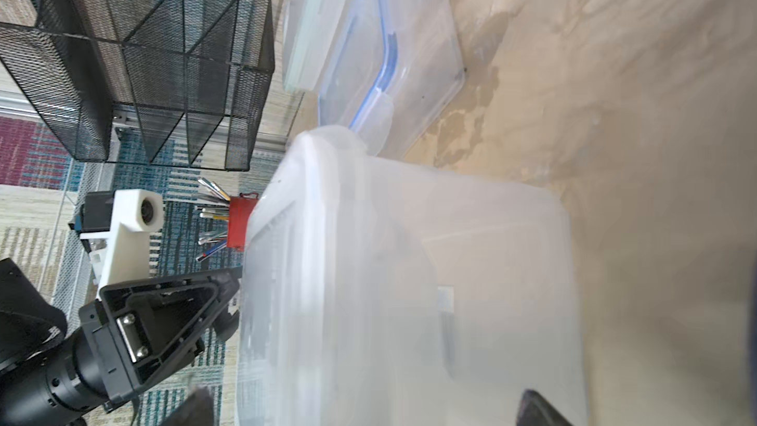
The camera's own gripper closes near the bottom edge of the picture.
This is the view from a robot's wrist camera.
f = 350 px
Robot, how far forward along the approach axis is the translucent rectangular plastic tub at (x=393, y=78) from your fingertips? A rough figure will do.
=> About 14 cm.
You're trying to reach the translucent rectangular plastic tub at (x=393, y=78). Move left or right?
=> Right, that's it.
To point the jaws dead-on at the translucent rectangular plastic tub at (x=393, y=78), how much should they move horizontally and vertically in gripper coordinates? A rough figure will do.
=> It's 1 cm right and 6 cm up in the gripper's frame.
